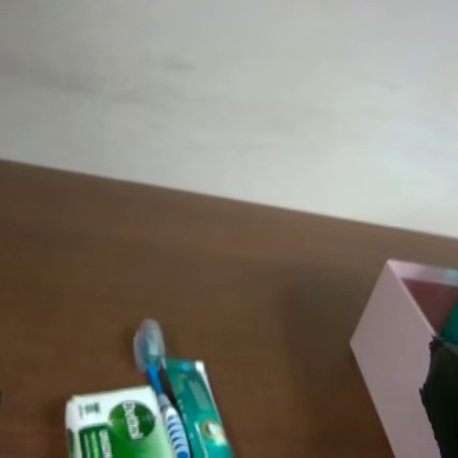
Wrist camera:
After giving the photo a quarter turn to the right, is the gripper below or above the blue toothbrush at (149, 349)?
A: below
B: above
A
Would a leftward sideways sweep of the gripper, in the camera's view, be the direction that could clip the blue toothbrush at (149, 349)?
A: no
B: yes
B
